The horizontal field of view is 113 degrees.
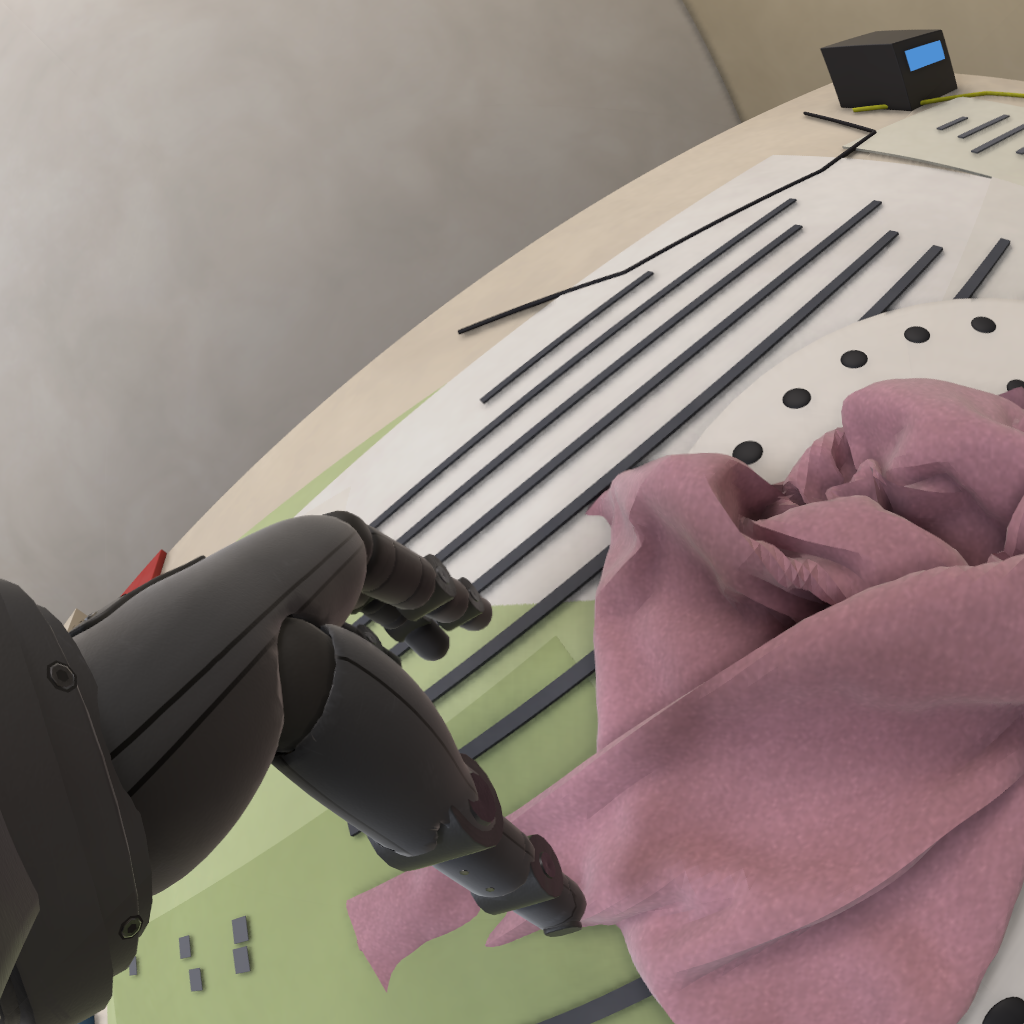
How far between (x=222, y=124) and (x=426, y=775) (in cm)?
151.3

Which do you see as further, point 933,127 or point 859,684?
point 933,127

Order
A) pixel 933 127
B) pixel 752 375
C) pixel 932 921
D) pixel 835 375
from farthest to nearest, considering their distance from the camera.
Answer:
pixel 933 127 → pixel 752 375 → pixel 835 375 → pixel 932 921

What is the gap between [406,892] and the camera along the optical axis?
0.579 ft

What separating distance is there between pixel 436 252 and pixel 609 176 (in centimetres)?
58.4

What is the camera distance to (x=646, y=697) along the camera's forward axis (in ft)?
0.581

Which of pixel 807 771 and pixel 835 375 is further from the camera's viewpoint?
pixel 835 375

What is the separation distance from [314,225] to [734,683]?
1433 mm

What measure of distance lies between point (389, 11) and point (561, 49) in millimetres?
495

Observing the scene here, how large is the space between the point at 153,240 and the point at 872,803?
1.605m

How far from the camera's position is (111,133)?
0.798 metres

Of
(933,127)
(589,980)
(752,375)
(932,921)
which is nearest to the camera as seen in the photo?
(932,921)

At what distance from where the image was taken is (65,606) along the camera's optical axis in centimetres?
143.7

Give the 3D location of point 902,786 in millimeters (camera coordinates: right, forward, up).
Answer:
(111, 103, -78)

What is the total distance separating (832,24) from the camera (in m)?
0.707

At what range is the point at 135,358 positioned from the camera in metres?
1.157

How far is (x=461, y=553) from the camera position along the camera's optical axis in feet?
1.010

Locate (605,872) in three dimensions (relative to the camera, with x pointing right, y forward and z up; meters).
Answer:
(0.030, 0.139, -0.117)

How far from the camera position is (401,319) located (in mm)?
1390

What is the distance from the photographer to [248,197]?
1.055 meters

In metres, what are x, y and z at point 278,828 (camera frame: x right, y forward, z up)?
(-0.135, 0.241, -0.184)

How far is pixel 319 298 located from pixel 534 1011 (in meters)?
1.484

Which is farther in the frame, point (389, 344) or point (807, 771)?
point (389, 344)
